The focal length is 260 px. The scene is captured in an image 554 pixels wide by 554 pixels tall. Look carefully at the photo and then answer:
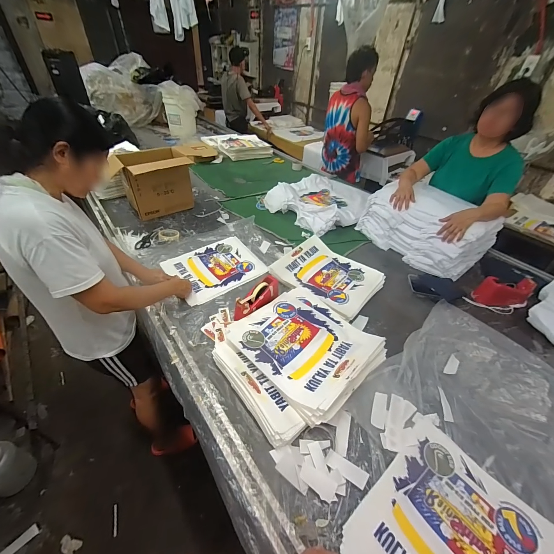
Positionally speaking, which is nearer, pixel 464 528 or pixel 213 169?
pixel 464 528

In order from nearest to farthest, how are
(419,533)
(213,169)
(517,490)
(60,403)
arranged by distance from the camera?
(419,533)
(517,490)
(60,403)
(213,169)

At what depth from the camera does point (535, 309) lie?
1011 millimetres

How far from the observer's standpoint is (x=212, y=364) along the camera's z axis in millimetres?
835

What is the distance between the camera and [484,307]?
110.8 cm

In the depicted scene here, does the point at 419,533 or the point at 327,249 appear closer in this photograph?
the point at 419,533

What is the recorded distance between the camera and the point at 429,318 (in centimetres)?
101.8

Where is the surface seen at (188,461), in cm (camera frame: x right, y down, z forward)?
(-43.8, 91.8, 131.4)

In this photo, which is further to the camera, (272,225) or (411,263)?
(272,225)

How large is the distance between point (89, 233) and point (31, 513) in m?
1.413

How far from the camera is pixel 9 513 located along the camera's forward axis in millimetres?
1161

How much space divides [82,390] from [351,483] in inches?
65.21

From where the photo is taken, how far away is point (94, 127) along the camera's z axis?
74.1 centimetres

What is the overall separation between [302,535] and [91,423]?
56.86 inches

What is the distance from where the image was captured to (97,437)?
140.2 centimetres

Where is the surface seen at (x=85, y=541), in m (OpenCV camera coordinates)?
(-0.792, 1.093, 1.093)

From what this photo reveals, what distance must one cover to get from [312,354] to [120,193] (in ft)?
5.073

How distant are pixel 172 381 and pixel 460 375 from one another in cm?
91.9

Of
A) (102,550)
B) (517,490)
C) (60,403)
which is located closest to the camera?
(517,490)

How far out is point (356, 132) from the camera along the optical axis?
2.252m

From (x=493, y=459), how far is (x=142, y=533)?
1.368m

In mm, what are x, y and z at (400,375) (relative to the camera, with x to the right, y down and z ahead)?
(383, 307, 823)

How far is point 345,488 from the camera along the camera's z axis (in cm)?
60.8
